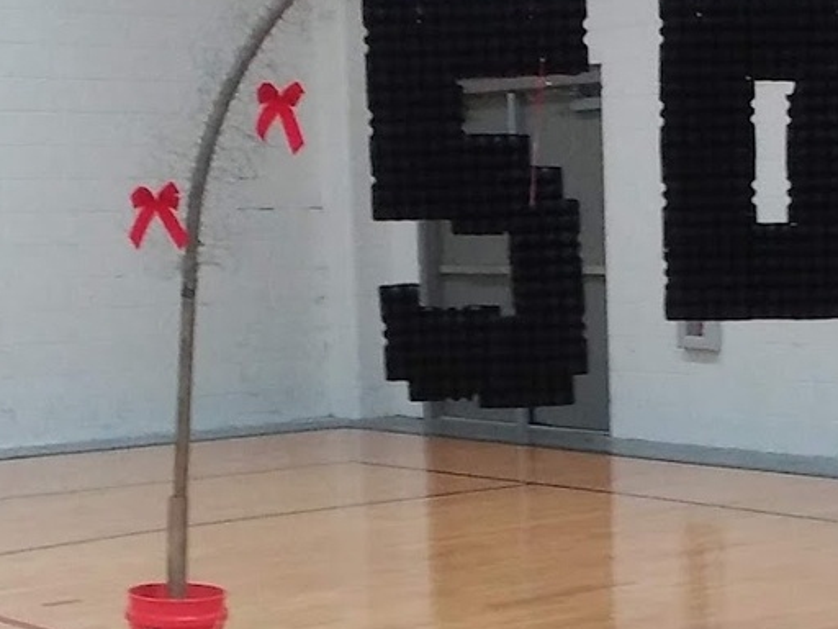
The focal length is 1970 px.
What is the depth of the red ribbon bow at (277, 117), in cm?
461.3
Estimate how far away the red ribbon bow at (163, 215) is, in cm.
476.6
